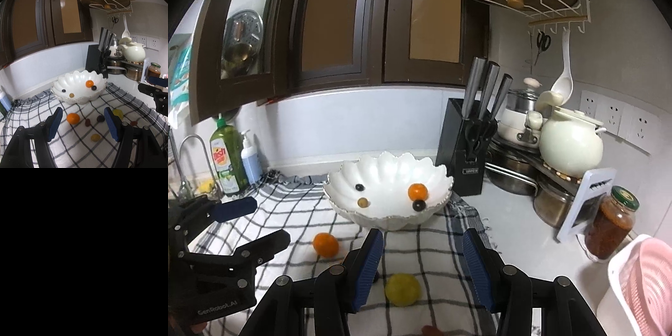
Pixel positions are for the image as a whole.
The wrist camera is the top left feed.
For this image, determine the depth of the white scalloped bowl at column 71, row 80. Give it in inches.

The white scalloped bowl at column 71, row 80 has a depth from the camera of 19.7 inches.

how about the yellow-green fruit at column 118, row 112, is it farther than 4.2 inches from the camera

Yep

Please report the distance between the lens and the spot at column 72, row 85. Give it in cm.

Relative to the camera, the spot at column 72, row 85 sits at a depth of 48.4 centimeters.

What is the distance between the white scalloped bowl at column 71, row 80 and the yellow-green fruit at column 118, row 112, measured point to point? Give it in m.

Between the white scalloped bowl at column 71, row 80 and the yellow-green fruit at column 118, row 112, the distance is 0.350 meters.

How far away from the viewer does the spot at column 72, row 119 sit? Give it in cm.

From where the picture was taken, the spot at column 72, row 119 is about 24.5 centimeters away.

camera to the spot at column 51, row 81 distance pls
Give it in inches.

The spot at column 51, row 81 appears at a camera distance of 19.4 inches.

